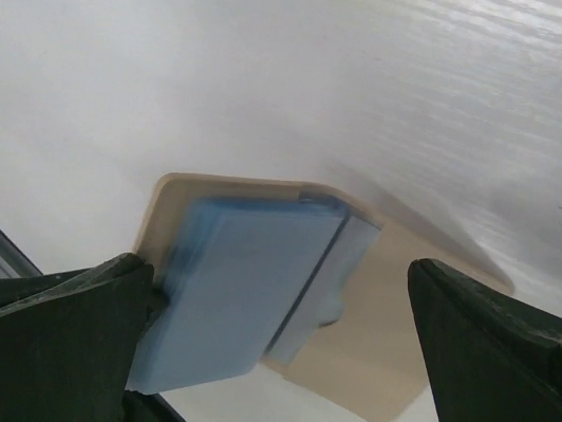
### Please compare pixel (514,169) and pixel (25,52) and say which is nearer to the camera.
pixel (514,169)

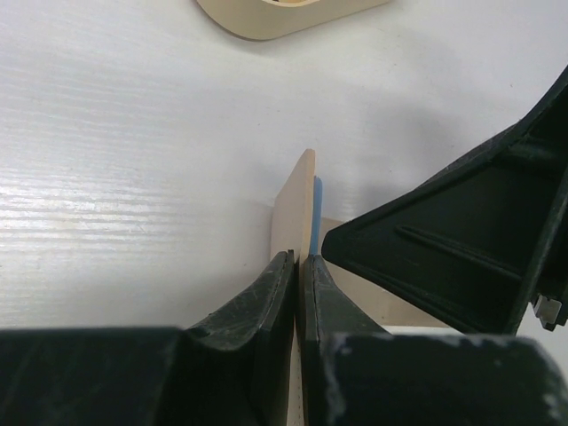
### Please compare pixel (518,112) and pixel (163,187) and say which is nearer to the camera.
pixel (163,187)

